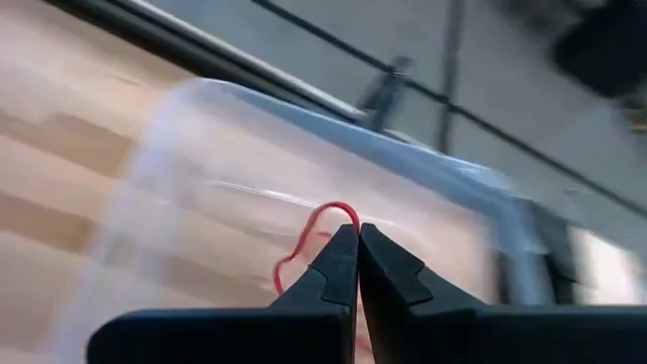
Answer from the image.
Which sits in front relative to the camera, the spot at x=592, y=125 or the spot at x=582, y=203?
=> Looks like the spot at x=582, y=203.
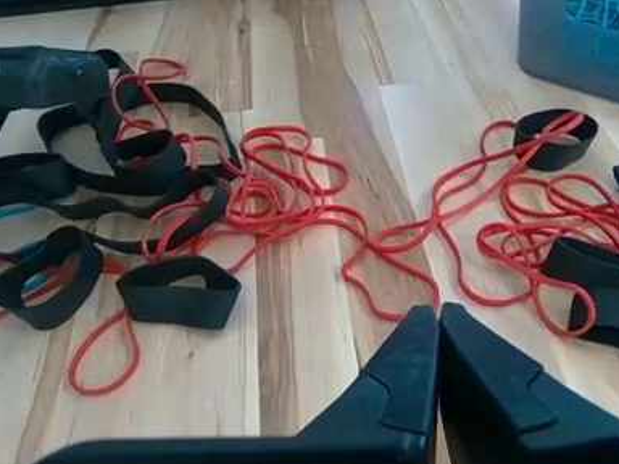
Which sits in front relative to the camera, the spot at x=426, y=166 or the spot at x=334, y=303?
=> Looks like the spot at x=334, y=303.
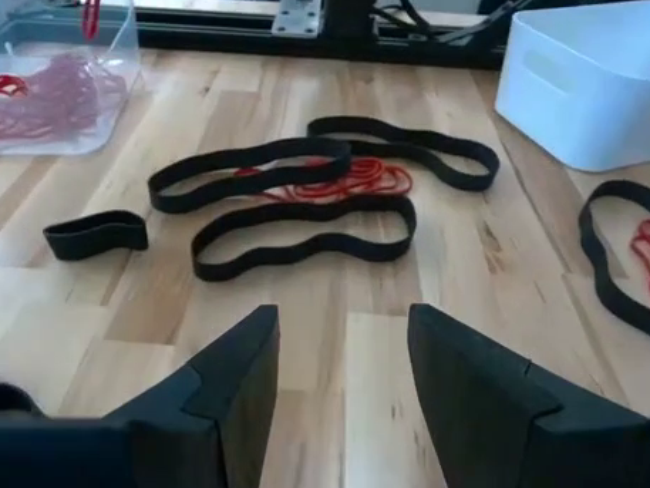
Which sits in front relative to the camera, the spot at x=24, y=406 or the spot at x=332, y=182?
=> Looks like the spot at x=24, y=406.
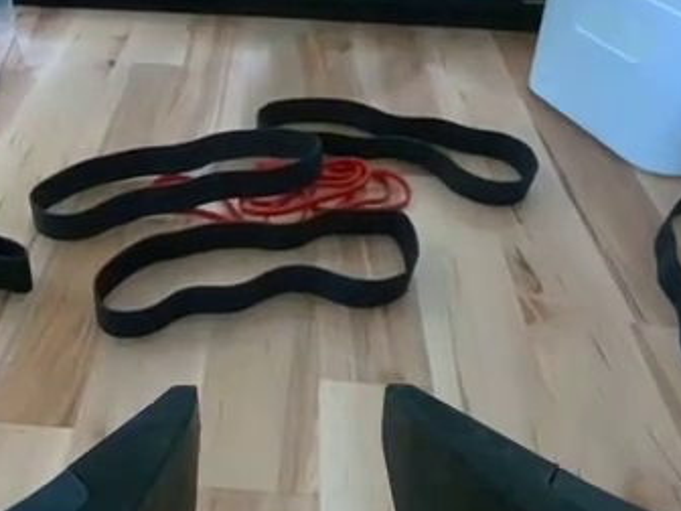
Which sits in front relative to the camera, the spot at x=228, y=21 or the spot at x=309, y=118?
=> Looks like the spot at x=309, y=118.
